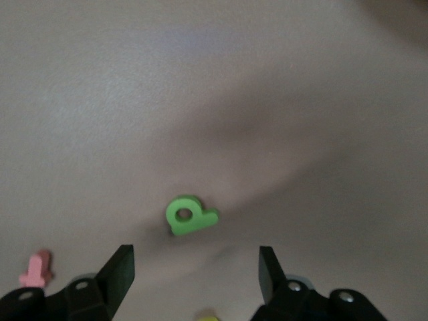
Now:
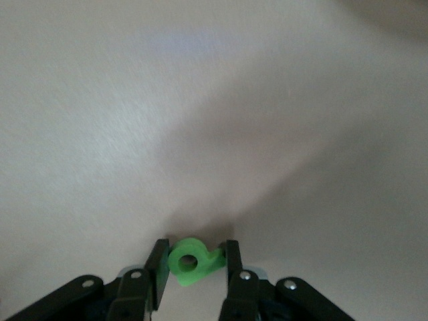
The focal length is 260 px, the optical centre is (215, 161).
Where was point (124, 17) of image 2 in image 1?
out of view
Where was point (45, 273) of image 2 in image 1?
[33, 198]
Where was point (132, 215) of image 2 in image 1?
[127, 155]
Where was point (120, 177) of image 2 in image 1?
[121, 116]
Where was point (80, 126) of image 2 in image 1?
[91, 60]
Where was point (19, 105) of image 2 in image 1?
[30, 26]
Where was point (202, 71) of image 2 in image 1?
[217, 30]
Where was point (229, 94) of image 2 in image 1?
[238, 56]
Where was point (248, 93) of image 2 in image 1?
[255, 59]
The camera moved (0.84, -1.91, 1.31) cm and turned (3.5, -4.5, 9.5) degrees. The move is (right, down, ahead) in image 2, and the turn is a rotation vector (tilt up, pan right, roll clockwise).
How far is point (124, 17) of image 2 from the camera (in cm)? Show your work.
Match in image 1: out of view, so can't triangulate
Depth ≈ 14.5 cm
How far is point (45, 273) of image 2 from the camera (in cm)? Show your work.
Match in image 1: (33, 198)
Lens distortion: small
Corrected for the turn = (33, 198) rotated by (-3.5, 4.5, -9.5) degrees = (69, 239)
Shift in y = 239 - 273 = -34 px
Pixels from centre = 239 - 161 = 78 px
Depth = (focal length * move down - pixels from centre * move ahead) / shift = (260 * (-1.91) - 78 * 1.31) / (-34) = (-496.6 - 102.18) / (-34) = -598.78 / (-34) = 17.6 cm
